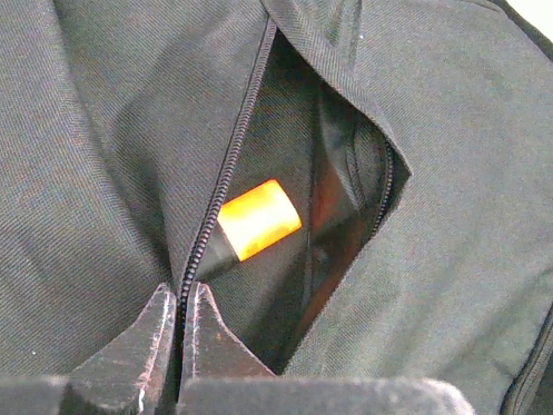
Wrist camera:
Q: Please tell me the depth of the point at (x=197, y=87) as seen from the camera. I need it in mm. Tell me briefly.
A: Somewhere near 200 millimetres.
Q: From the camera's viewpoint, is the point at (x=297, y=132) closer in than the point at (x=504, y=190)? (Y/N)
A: Y.
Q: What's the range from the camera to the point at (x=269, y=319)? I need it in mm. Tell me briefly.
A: Roughly 223 millimetres from the viewpoint.
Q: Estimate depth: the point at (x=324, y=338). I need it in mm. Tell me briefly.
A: It's about 216 millimetres away.
